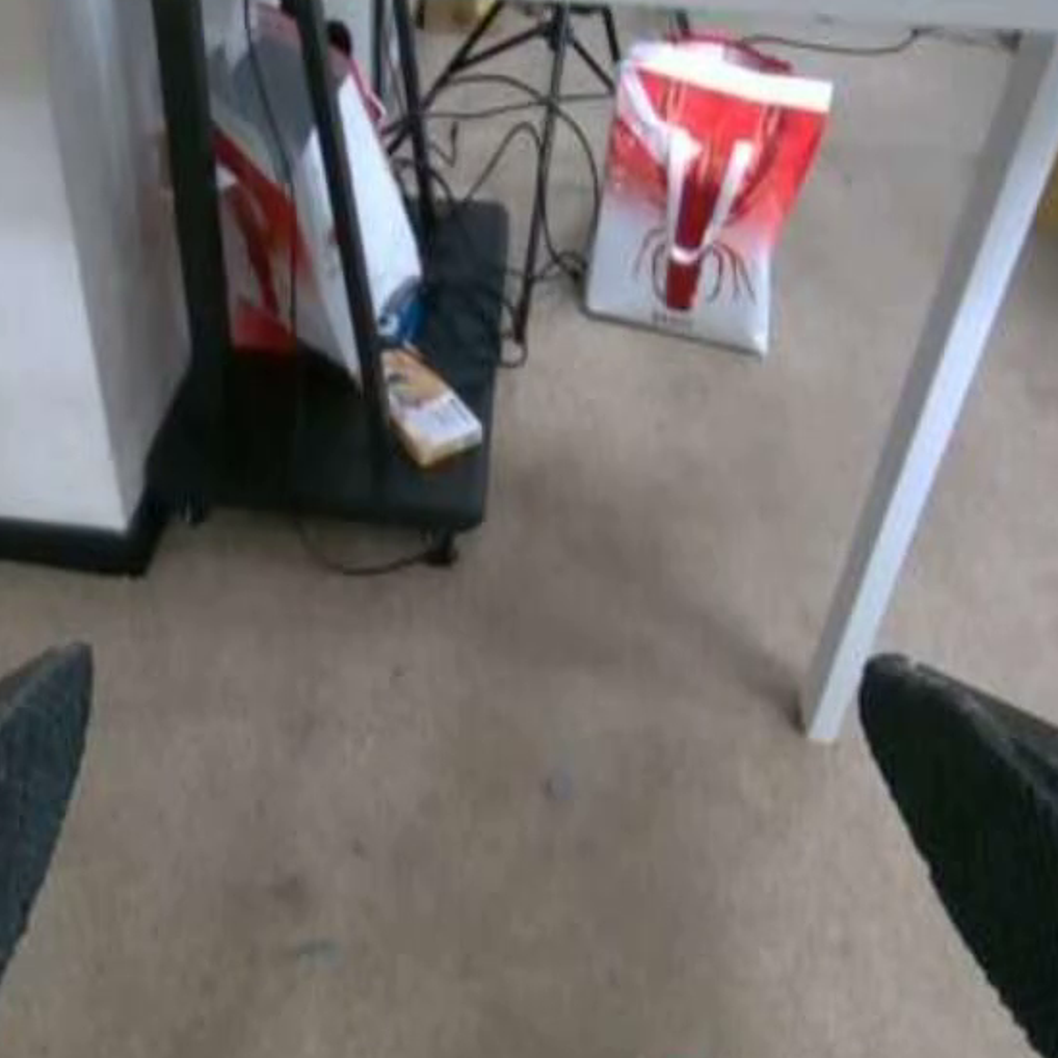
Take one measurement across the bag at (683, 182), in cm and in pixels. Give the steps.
Real size ≈ 26.4 cm
Endpoints: (607, 163), (788, 209)
Size in pixels = √((788 − 607)² + (209 − 163)²) = 187 px
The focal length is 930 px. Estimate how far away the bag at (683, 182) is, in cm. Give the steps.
Distance from the camera = focal length × real size ÷ size in pixels = 930 × 26.4 ÷ 187 = 131.3 cm
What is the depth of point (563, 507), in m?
1.229
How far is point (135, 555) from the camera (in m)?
1.114
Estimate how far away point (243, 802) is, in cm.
93.2
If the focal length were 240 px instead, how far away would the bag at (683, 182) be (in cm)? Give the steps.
Distance from the camera = focal length × real size ÷ size in pixels = 240 × 26.4 ÷ 187 = 33.9 cm
